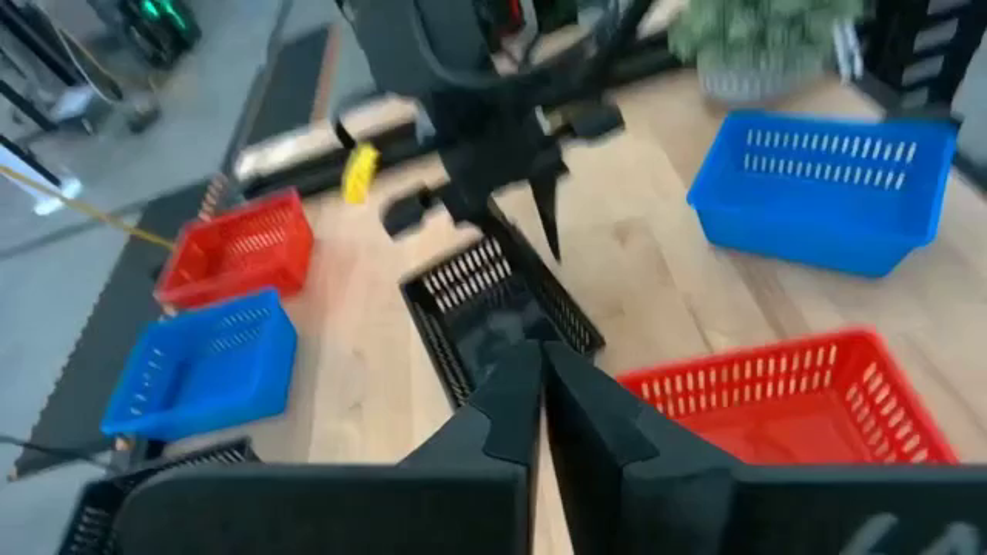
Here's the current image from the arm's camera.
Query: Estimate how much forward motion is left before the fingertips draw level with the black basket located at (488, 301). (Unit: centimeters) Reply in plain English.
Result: 32.6 cm forward.
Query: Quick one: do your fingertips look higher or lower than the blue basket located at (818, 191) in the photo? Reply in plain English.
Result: The fingertips are lower in the photo.
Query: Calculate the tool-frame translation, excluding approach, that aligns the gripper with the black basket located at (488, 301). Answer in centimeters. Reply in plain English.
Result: Go 2.0 cm left and 11.7 cm down.
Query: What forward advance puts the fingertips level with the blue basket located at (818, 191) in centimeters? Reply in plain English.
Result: About 32.1 cm, forward only.
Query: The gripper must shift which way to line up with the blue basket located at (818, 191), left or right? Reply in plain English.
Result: Hmm, right.
